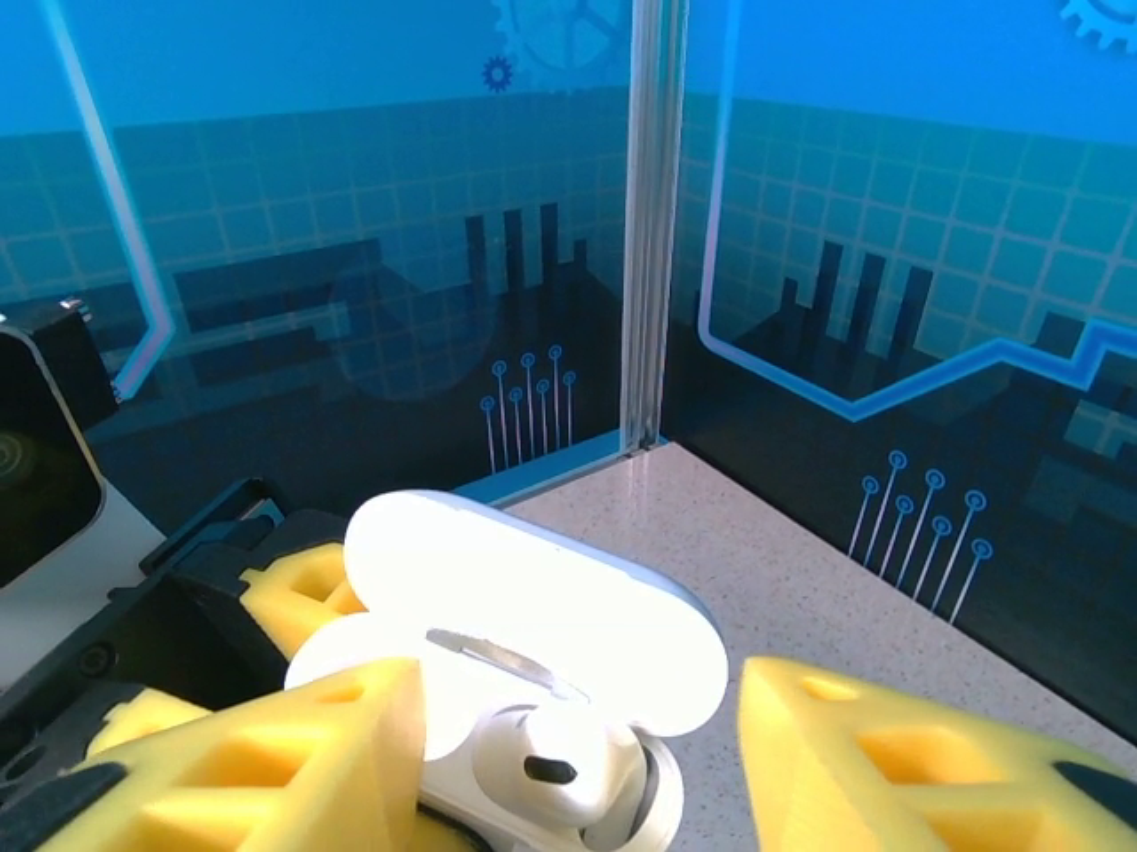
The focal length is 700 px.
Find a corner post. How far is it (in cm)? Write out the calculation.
Location: (649, 231)
Edges: (625, 225), (673, 228)
Size in pixels = √((673 − 625)² + (228 − 225)²) = 48 px
Physical size ≈ 5.4 cm
Distance = focal length × physical size / size in pixels = 700 × 5.4 / 48 = 78.8 cm
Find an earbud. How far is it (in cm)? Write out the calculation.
Location: (542, 767)
Edges: (478, 727), (642, 800)
Size in pixels = √((642 − 478)² + (800 − 727)²) = 180 px
Physical size ≈ 2.5 cm
Distance = focal length × physical size / size in pixels = 700 × 2.5 / 180 = 9.7 cm
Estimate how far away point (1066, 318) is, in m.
0.483
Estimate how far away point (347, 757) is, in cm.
6.6
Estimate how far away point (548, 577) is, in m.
0.098
